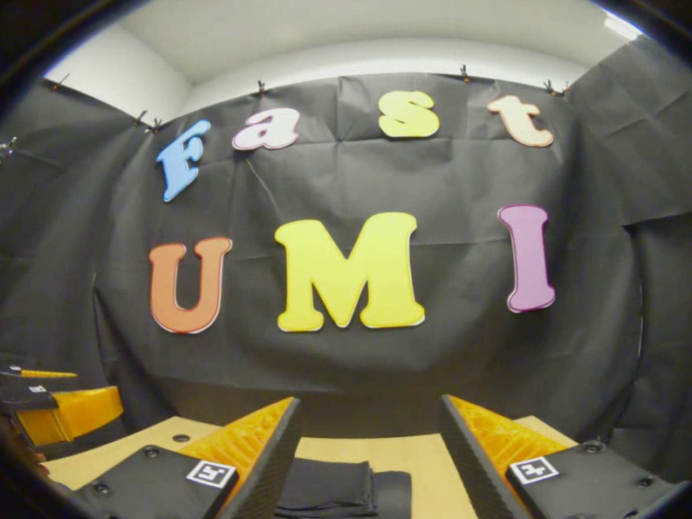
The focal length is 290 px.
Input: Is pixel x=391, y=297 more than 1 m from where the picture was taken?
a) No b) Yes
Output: a
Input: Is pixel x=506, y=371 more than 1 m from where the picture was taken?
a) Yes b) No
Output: b
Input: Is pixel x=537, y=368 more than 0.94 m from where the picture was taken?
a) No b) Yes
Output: a
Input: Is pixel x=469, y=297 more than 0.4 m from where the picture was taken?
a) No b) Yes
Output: b
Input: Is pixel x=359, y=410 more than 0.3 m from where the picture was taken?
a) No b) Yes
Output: b
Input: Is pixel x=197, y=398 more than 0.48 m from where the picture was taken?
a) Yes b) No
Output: a
